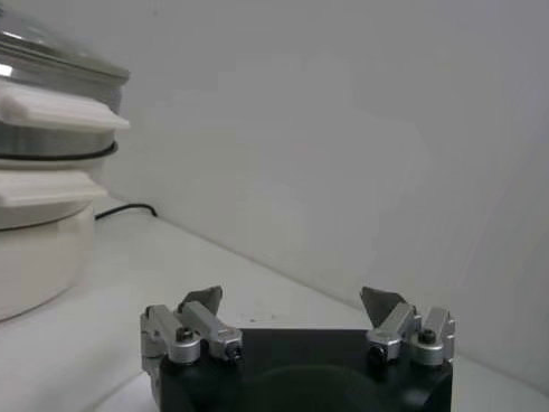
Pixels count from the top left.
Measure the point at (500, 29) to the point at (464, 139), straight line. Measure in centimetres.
13.2 centimetres

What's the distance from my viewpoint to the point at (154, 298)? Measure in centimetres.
41.3 centimetres

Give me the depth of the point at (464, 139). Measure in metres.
0.458 metres

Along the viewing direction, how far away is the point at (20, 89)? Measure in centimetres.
23.1 centimetres

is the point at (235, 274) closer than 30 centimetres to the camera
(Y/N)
N

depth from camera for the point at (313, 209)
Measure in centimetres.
54.6 centimetres

